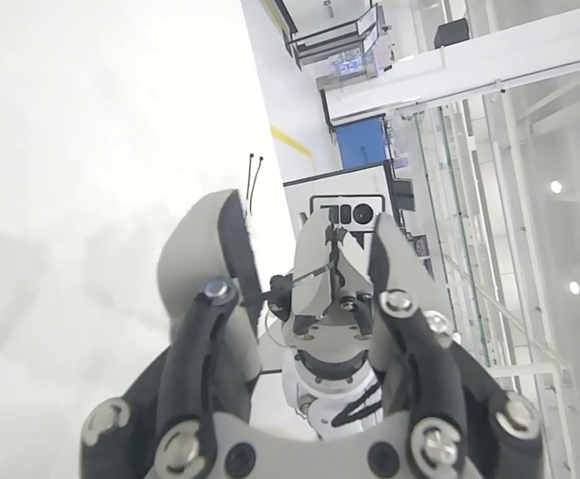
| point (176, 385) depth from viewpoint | 76 millimeters |
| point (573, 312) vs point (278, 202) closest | Point (278, 202) |
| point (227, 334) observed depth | 95 millimeters |
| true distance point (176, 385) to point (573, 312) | 4789 millimeters |
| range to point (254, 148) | 532 millimeters |
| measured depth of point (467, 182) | 4092 millimeters |
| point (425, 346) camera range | 80 millimeters |
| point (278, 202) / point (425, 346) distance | 512 millimeters |
